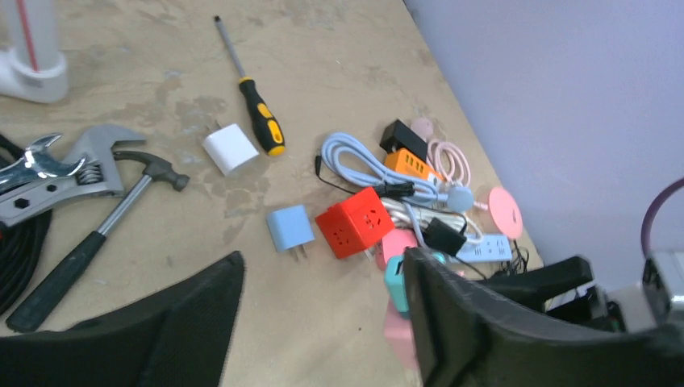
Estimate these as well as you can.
Which of the gripper's sides, left or right, faces away from the black plug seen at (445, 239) from the wrist camera's view?
a: right
b: left
b
Would you agree or disagree that, from the camera's view, the black plug is not on the gripper's right?
a: disagree
b: agree
a
